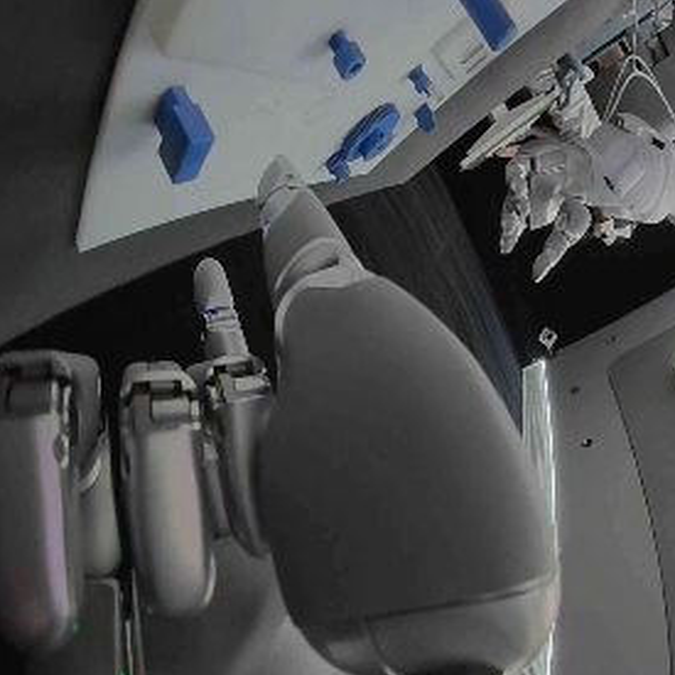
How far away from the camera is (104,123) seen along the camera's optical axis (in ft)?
0.306

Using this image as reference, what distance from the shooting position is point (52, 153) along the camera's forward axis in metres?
0.087

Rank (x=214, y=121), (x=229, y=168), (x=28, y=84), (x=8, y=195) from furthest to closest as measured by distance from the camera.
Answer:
(x=229, y=168) → (x=214, y=121) → (x=8, y=195) → (x=28, y=84)

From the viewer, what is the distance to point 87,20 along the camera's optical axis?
60 mm

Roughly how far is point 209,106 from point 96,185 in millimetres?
59

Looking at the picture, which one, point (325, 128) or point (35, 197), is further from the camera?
point (325, 128)

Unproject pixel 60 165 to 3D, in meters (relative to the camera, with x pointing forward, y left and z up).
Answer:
(0.095, 0.109, 0.055)

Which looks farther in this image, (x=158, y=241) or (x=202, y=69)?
(x=158, y=241)

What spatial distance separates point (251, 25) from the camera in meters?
0.089

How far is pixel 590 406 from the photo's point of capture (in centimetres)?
203.9

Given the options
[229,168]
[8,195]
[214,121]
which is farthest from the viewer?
[229,168]

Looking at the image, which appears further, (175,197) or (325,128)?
(325,128)

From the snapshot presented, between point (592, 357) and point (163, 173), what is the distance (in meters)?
3.296

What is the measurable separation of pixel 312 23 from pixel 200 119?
0.177 ft

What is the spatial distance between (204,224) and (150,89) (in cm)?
16.3

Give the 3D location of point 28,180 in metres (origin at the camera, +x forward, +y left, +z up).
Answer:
(0.086, 0.118, 0.049)

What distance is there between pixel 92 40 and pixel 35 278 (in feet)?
0.419

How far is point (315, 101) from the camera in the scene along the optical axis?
0.188 meters

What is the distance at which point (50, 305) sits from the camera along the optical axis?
169mm

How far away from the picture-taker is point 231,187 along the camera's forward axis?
0.717 ft

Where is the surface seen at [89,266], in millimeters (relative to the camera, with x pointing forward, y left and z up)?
(173, 159, 37)

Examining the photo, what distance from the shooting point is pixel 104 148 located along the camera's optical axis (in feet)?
0.338

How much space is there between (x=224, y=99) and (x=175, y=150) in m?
0.040
